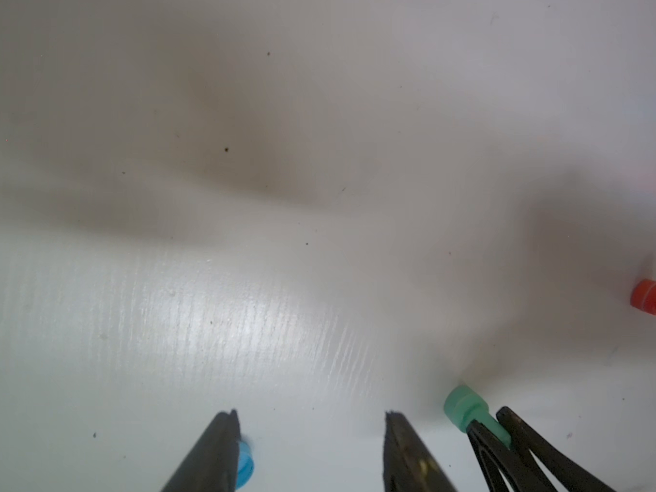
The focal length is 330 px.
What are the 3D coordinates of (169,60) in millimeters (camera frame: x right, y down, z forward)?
(-58, -63, 115)

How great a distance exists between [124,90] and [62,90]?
19 millimetres

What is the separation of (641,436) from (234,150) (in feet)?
1.819

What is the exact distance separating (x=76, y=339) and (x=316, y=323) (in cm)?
10.8

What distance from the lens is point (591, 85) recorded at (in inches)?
8.08

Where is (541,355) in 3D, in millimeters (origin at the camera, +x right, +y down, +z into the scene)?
(172, 83, 273)

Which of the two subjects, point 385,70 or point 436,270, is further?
point 436,270

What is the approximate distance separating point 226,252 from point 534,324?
0.776ft

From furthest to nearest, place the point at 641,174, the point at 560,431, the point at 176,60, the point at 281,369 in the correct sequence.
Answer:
the point at 560,431 → the point at 641,174 → the point at 281,369 → the point at 176,60

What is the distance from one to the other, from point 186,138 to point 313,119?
54 millimetres

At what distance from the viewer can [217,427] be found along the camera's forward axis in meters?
0.083

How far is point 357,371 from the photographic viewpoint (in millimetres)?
196

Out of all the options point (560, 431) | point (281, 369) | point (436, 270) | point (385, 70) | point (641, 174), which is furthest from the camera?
point (560, 431)

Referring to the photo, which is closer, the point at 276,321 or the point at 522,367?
the point at 276,321

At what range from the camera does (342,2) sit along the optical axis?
13.4 centimetres

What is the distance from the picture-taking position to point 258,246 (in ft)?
0.487

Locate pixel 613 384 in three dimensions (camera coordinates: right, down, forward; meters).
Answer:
(0.283, 0.129, 0.340)

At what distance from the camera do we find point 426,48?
15.4cm

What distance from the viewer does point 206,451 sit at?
0.075 metres

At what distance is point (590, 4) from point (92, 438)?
0.329m

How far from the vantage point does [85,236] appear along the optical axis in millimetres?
120

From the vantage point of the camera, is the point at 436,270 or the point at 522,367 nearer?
the point at 436,270

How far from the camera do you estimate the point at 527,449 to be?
21.1 centimetres
